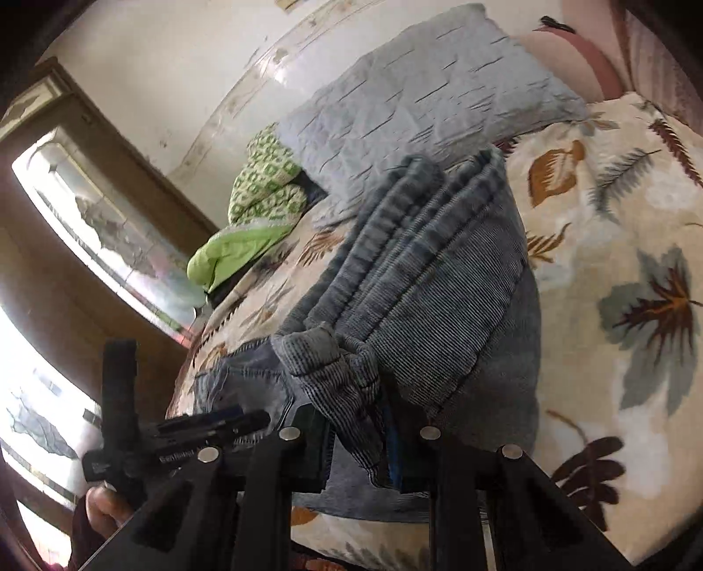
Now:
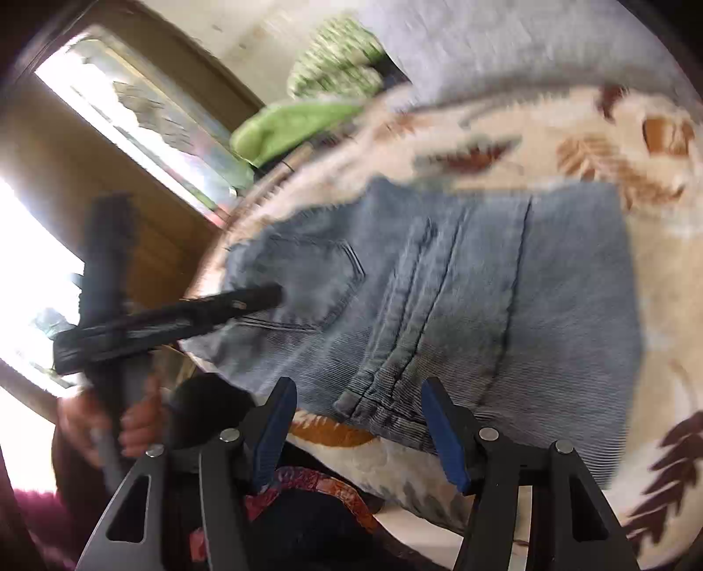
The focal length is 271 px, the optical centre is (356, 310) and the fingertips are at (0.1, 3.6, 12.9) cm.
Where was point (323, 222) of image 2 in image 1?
[262, 354]
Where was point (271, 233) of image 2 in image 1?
[225, 365]
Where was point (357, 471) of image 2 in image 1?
[313, 541]
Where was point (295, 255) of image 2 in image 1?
[245, 383]
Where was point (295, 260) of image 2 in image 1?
[245, 387]
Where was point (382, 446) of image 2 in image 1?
[323, 520]
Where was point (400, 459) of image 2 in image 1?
[337, 527]
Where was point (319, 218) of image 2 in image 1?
[259, 350]
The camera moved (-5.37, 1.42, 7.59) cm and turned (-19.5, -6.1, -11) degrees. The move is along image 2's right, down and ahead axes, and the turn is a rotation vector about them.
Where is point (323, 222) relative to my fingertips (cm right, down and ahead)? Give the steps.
In image 1: (262, 354)
Lens distortion: too large to triangulate
Depth by eye ≈ 29.8 cm
Right of the camera ≈ -3.8 cm
Down from the camera ≈ -10.0 cm
Offset = (right, down, depth) − fingertips = (-3.8, -10.0, 29.8) − (0.1, 3.6, 12.9) = (-3.9, -13.6, 16.9) cm
Between the fingers? no
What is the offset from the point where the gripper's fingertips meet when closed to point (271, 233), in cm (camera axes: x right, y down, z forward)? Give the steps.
In image 1: (225, 365)
Lens distortion: too large to triangulate
Depth by eye ≈ 32.3 cm
Right of the camera ≈ -10.8 cm
Down from the camera ≈ -9.8 cm
Offset = (right, down, depth) − fingertips = (-10.8, -9.8, 32.3) − (0.1, 3.6, 12.9) = (-10.9, -13.4, 19.4) cm
Between the fingers? no
